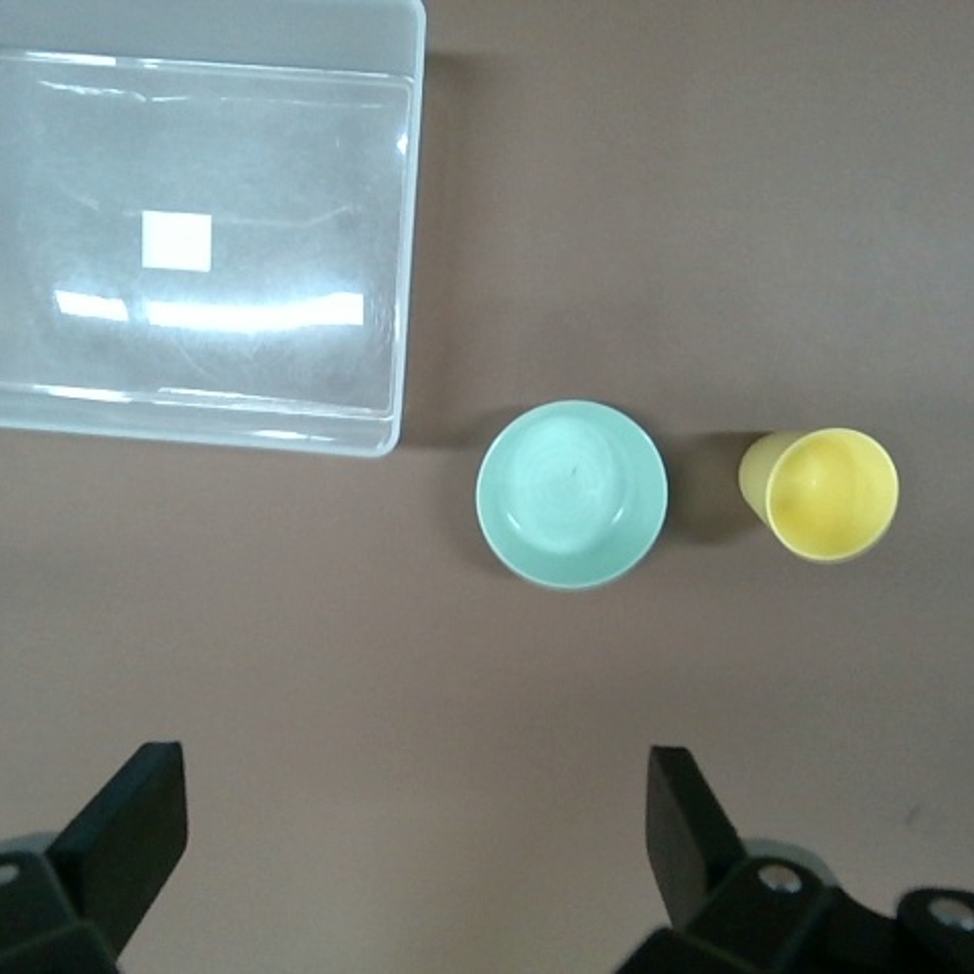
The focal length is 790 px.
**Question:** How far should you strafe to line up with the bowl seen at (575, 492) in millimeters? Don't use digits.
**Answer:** Eighty-four millimetres right

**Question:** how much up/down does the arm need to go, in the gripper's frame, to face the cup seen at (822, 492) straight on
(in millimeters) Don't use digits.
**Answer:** Thirty-five millimetres up

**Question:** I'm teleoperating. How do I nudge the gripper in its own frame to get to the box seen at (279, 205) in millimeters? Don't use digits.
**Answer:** One hundred ten millimetres left / two hundred nineteen millimetres up / three hundred sixty-two millimetres forward

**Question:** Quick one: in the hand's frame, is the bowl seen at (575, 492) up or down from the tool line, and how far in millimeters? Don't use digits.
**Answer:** Thirty-two millimetres up

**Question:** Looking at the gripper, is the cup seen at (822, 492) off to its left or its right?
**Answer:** Right

